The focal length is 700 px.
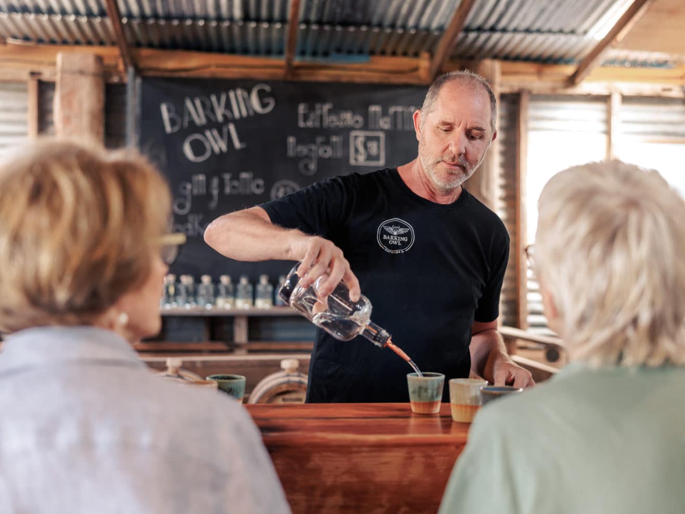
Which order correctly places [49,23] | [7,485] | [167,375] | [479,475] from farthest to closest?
[49,23], [167,375], [479,475], [7,485]

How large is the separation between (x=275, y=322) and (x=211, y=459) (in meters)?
5.15

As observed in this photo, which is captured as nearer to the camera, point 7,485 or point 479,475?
point 7,485

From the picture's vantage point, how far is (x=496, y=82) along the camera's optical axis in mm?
5889

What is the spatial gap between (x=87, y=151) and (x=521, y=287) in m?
5.66

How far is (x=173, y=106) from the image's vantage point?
5759 millimetres

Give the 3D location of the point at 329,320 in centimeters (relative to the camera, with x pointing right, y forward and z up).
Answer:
(-4, 207, -19)

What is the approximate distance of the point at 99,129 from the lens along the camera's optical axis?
568 centimetres

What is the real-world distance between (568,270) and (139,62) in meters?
5.55

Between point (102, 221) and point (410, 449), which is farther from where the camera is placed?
point (410, 449)

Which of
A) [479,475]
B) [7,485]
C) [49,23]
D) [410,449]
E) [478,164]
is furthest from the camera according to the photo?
[49,23]

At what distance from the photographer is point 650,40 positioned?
559 cm

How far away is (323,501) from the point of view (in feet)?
4.80

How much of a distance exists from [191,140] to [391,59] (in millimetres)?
1918

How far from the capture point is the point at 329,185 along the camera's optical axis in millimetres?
2230

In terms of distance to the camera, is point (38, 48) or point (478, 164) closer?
point (478, 164)

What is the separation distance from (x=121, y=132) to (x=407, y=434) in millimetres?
5193

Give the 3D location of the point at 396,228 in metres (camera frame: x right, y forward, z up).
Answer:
(0.17, 2.21, 0.09)

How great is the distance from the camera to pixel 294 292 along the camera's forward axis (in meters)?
2.03

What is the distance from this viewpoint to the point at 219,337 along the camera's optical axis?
5.93m

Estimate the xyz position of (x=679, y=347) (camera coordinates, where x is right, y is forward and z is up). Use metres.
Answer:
(0.46, 0.94, -0.12)

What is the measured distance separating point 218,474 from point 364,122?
17.3 ft

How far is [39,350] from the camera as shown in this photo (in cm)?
83
